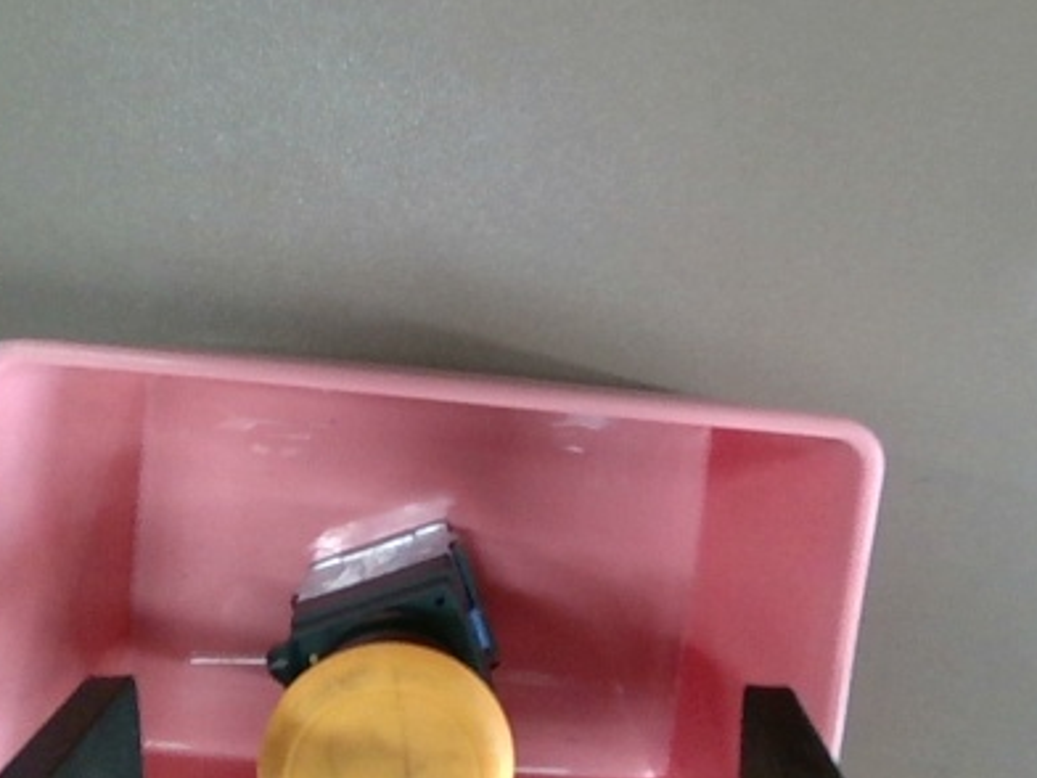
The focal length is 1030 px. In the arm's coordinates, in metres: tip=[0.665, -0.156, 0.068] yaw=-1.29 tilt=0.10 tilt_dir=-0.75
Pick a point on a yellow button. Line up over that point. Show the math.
Yellow button: pixel (390, 758)
Where the gripper would land: (449, 710)
Error right in the picture ≈ -0.009 m
Error up in the picture ≈ -0.002 m
Picture right, in the arm's axes = (cos(yaw), sin(yaw)) = (cos(-1.29), sin(-1.29)) = (0.277, -0.961)
Picture up, in the arm's axes = (-sin(yaw), cos(yaw)) = (0.961, 0.277)
Move = error right × picture right + error up × picture up = -0.009 × (0.277, -0.961) + (-0.002) × (0.961, 0.277) = (-0.004, 0.008) m
New position = tip + move = (0.665, -0.156) + (-0.004, 0.008) = (0.661, -0.148) m
Distance to move = √((-0.004)² + 0.008²) = 0.009 m
Lined up before the move (within 0.02 m)? 0.009 < 0.02, so yes
